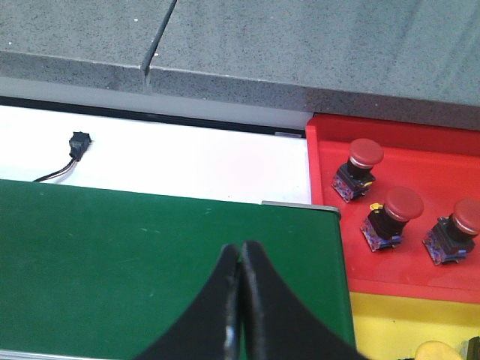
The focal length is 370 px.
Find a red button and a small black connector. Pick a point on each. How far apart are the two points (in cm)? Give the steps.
Red button: at (403, 204), depth: about 36.2 cm
Small black connector: at (80, 140), depth: about 47.7 cm
Gap across the image: about 37.4 cm
Depth gap = 47.7 - 36.2 = 11.5 cm
Total distance = sqrt(gap across the image^2 + depth gap^2) = sqrt(37.4^2 + 11.5^2) = 39.1 cm
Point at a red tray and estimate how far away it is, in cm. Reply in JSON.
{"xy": [433, 160], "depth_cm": 51.3}
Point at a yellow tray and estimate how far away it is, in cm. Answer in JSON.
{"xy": [392, 324], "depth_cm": 36.0}
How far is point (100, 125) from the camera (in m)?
0.516
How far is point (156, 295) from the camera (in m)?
0.297
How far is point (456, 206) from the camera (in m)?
0.370
